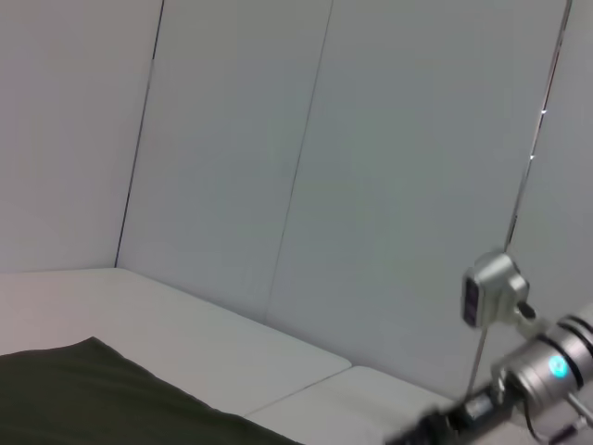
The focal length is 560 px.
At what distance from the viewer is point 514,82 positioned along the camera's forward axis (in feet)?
2.703

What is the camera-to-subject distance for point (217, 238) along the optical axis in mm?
1083

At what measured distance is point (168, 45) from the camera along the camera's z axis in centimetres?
113.8

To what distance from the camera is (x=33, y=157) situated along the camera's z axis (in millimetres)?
979

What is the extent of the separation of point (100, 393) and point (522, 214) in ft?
1.988

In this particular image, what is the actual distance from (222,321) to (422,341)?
1.118 ft

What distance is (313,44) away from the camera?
982mm

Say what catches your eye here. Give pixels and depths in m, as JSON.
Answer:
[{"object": "shirt", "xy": [84, 390], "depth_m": 0.620}, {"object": "grey panelled wall", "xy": [324, 167], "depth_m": 0.972}]

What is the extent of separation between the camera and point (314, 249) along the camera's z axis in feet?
3.215

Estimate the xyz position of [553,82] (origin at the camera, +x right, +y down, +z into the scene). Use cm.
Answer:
(37.0, -20.2, 80.0)

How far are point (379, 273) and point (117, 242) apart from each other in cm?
57.3

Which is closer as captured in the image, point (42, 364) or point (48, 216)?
point (42, 364)

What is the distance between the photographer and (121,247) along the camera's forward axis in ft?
3.917

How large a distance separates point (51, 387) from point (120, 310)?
317 millimetres

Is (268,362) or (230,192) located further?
(230,192)

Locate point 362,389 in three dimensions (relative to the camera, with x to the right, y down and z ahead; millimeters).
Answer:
(103, 233, 805)

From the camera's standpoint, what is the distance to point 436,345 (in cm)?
87.0

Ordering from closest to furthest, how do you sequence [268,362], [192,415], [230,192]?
[192,415]
[268,362]
[230,192]
